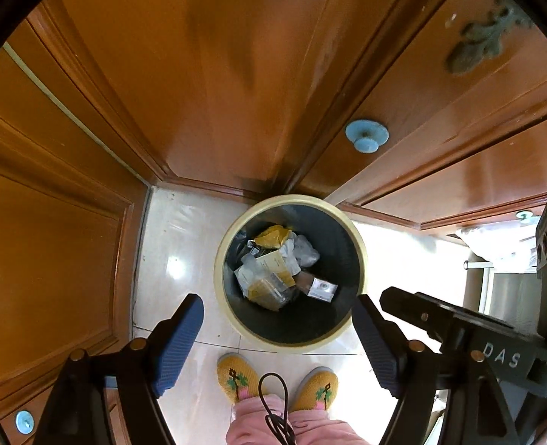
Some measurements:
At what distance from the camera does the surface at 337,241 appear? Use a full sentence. In this image, the depth of the surface at 337,241 is roughly 0.407 m.
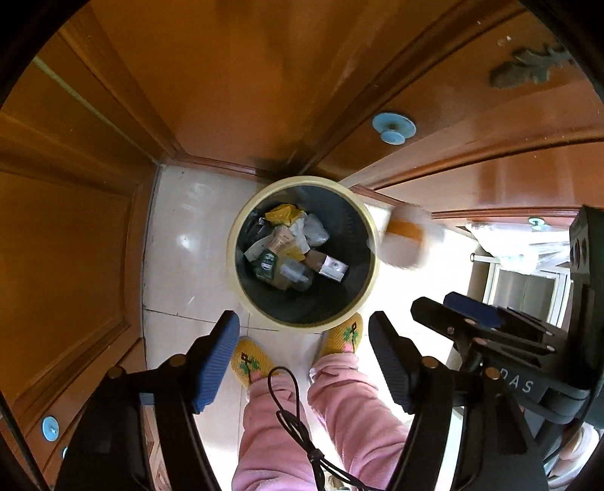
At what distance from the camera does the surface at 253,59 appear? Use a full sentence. In this image, the depth of the surface at 253,59 is roughly 0.115 m.
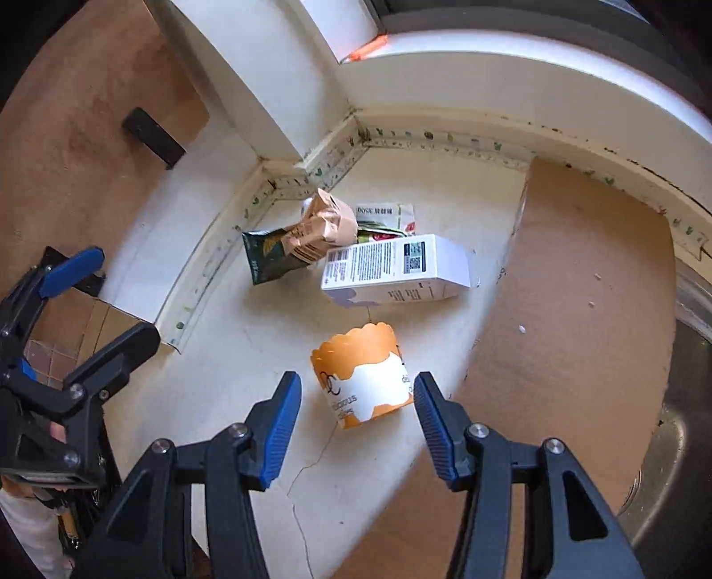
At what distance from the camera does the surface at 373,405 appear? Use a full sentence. In this image, the depth of the surface at 373,405 is roughly 0.145 m.
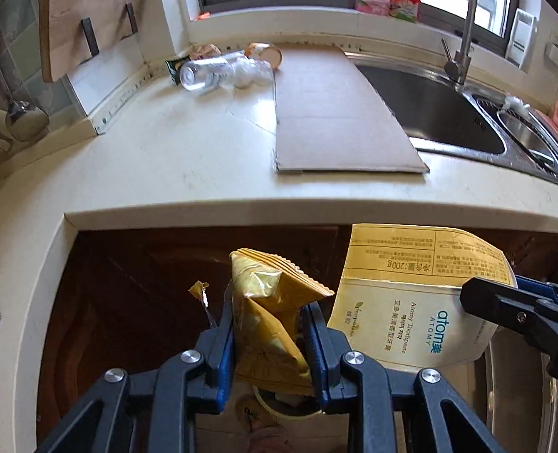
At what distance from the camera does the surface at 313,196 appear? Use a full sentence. In this image, the depth of the surface at 313,196 is roughly 0.235 m.
